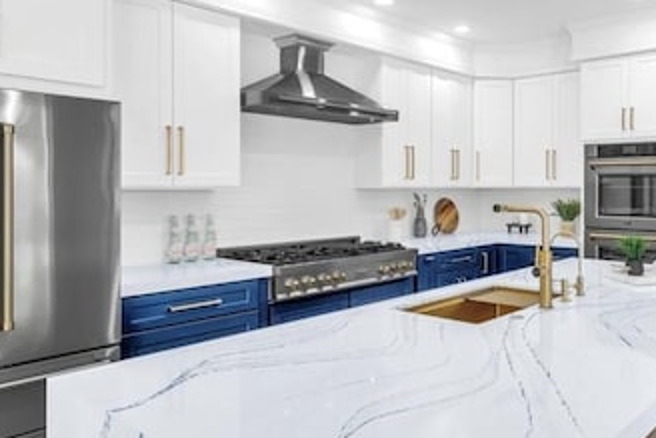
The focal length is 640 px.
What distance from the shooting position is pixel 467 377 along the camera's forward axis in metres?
1.39

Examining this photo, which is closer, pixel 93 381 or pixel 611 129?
pixel 93 381

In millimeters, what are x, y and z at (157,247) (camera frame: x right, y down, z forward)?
(-925, 153, 3833)

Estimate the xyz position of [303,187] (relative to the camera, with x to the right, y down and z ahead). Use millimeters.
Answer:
(-151, -226, 4584)

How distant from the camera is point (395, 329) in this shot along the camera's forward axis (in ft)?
6.20

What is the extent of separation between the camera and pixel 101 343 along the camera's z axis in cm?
284

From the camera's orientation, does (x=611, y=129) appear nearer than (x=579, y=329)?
No

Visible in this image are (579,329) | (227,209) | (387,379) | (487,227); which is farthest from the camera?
(487,227)

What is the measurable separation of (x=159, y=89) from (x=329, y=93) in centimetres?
103

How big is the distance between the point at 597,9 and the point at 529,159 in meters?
1.45

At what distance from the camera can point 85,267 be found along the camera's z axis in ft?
9.13

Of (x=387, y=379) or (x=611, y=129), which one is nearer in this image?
(x=387, y=379)

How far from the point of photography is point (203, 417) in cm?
126

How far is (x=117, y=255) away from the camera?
2.87 m

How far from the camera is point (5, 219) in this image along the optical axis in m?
2.57

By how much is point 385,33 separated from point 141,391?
368 centimetres

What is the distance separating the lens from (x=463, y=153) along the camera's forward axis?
5.33 meters

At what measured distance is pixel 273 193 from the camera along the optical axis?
4411mm

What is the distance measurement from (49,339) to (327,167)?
7.95ft

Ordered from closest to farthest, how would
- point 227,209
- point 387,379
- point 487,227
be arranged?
point 387,379, point 227,209, point 487,227

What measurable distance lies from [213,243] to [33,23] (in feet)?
5.16

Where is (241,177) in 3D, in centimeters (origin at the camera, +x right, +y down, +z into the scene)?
(-51, -26, 409)

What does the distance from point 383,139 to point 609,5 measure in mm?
1845
